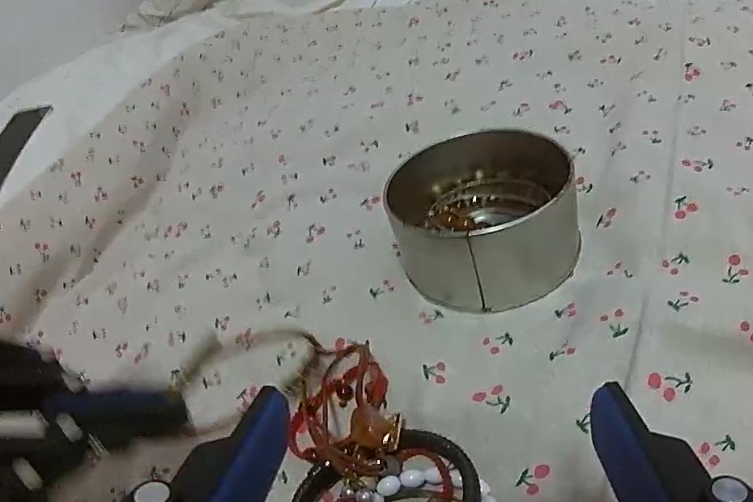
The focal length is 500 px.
Prompt: Answer up or down. In the frame, which way is the metal tin @ <480, 209> from the phone? Answer in JSON.
Response: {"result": "down"}

Prompt: Find the phone in the image. Is the metal tin @ <480, 209> to the right or left of it? Answer in JSON.
Response: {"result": "right"}

Prompt: Is a finger opening of 0.1 meters too small for the metal tin @ <480, 209>? Answer in JSON.
Response: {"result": false}

